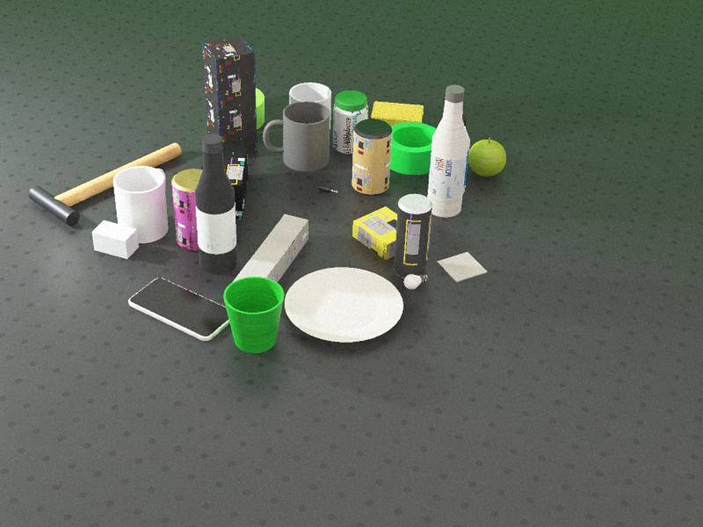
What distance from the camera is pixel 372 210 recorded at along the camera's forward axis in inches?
75.88

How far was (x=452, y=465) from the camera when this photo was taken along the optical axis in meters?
1.456

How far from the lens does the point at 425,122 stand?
217.8 cm

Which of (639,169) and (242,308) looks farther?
(639,169)

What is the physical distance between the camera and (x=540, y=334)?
1.675 meters

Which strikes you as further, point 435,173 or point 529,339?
point 435,173

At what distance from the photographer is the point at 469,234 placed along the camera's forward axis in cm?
187.7

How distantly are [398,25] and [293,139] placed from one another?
2.184 feet

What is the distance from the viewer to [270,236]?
178.7cm

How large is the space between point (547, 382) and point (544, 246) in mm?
335

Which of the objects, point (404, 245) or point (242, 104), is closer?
point (404, 245)

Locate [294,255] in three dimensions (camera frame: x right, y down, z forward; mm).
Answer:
(-92, -14, 1805)

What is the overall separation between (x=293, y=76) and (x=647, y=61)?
30.45 inches

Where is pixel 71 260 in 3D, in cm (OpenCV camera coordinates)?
(-45.0, -0.5, 178.7)

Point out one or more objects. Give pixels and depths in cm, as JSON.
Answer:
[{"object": "phone", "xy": [181, 308], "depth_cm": 168.5}, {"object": "box", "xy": [231, 91], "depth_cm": 196.9}]

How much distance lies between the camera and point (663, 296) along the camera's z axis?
1758 mm

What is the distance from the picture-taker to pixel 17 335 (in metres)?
1.636

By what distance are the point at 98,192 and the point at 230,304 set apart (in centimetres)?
45.3
